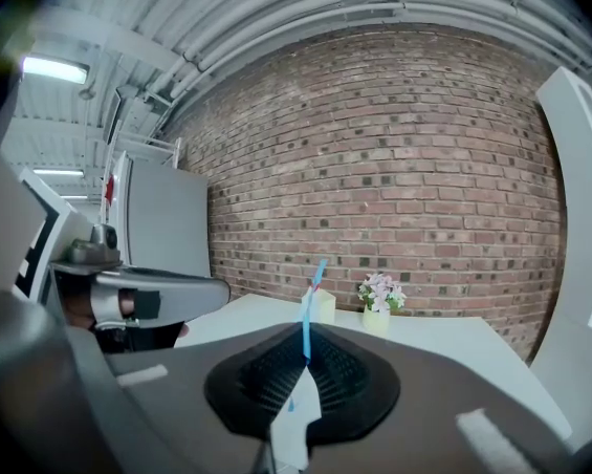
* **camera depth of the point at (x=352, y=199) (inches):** 25
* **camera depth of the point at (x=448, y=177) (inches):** 18
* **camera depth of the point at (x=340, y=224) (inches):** 26
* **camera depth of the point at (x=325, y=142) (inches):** 26
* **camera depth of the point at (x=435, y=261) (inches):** 19
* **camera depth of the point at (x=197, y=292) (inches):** 4
